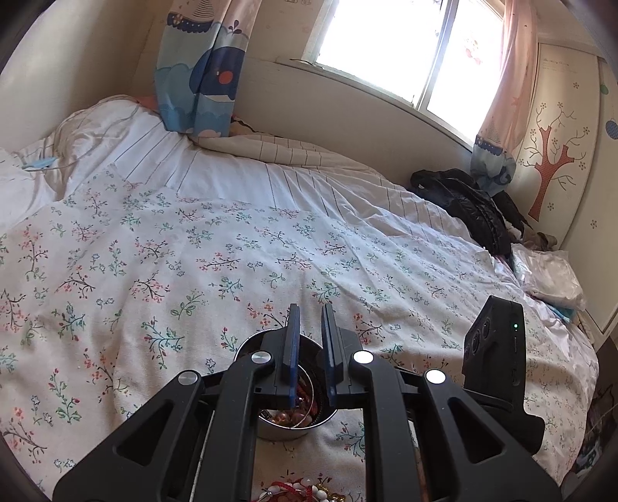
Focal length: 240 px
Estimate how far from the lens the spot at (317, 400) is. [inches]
~6.9 inches
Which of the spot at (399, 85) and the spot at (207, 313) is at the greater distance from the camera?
the spot at (399, 85)
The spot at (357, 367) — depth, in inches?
~2.9 inches
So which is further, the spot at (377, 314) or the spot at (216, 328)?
the spot at (377, 314)
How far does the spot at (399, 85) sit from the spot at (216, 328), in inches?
~55.6 inches
